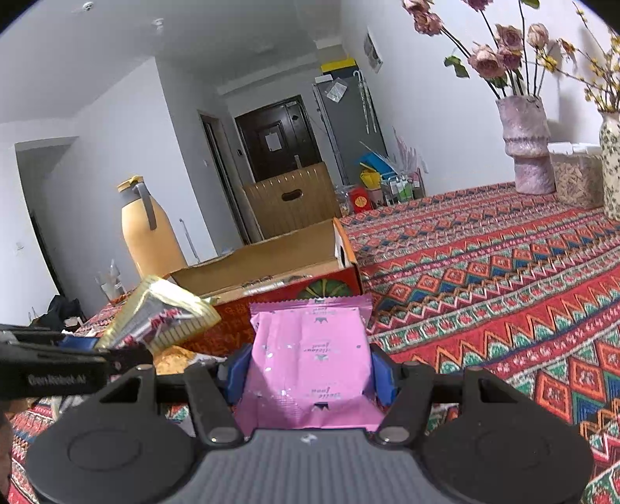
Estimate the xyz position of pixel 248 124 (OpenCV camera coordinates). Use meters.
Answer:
(-1.034, -2.185, 4.550)

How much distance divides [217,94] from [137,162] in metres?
2.149

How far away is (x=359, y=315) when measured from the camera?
146 millimetres

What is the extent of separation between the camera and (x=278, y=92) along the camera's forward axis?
14.148ft

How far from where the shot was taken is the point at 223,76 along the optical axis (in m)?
3.798

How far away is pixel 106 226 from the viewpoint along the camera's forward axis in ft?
9.339

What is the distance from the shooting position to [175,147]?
2589 millimetres

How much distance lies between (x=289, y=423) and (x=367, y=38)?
254.6 cm

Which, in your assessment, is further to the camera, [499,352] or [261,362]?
[499,352]

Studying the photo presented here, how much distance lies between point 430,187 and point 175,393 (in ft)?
6.558

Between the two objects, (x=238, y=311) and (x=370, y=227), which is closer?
(x=238, y=311)

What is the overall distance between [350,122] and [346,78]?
0.510 metres

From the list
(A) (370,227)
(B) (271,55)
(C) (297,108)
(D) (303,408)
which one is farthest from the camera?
(C) (297,108)

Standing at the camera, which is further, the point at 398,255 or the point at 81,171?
the point at 81,171

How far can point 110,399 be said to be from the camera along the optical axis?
0.203 ft

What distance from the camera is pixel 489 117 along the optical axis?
0.837 metres

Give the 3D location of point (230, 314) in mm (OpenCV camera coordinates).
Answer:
(-78, 61, 274)

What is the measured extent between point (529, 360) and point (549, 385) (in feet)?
0.098

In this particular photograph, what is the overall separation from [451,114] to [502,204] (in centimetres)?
86.4

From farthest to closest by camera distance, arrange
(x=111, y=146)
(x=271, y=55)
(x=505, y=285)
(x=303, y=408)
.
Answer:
(x=271, y=55), (x=111, y=146), (x=505, y=285), (x=303, y=408)

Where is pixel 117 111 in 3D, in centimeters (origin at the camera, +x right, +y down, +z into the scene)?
(-211.5, -163.1, 243.7)

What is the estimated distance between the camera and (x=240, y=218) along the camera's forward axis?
3860 mm

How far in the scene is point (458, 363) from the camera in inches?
7.51
